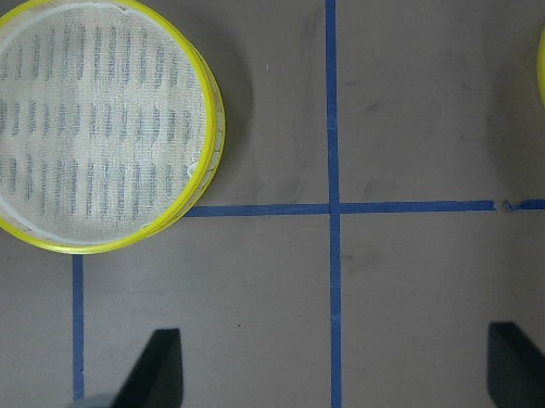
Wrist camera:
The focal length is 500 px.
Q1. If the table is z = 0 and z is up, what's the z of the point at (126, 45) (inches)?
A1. 1.2

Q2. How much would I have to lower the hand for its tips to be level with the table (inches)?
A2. 12.5

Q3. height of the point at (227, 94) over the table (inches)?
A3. 0.0

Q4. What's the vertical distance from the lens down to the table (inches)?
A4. 18.8

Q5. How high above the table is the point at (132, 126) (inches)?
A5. 1.2

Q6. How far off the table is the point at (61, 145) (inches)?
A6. 1.2

